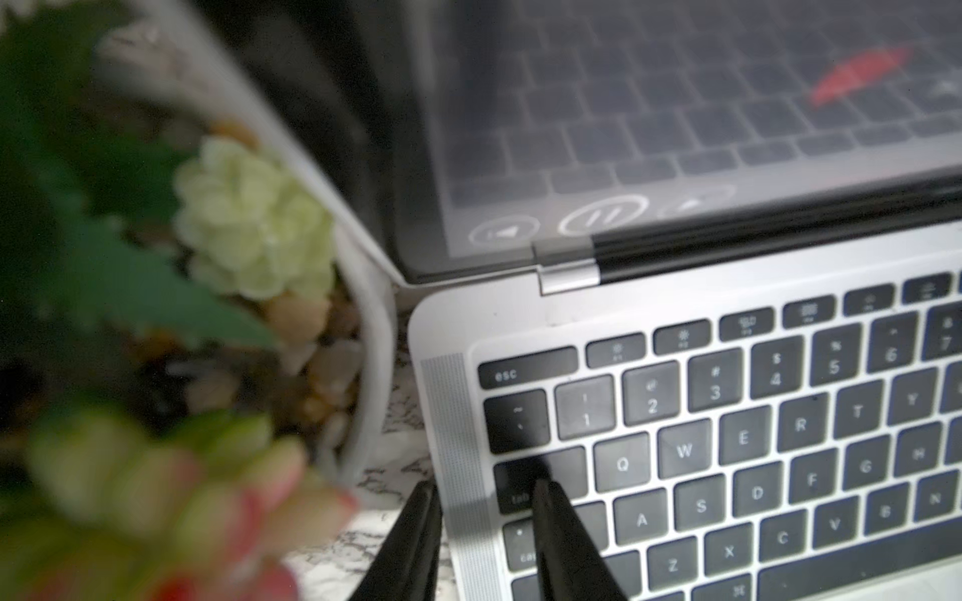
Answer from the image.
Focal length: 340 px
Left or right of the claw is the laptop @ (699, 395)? right
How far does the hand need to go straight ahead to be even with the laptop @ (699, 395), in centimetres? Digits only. 1
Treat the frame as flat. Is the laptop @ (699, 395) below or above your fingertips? above
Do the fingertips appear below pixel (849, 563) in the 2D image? no
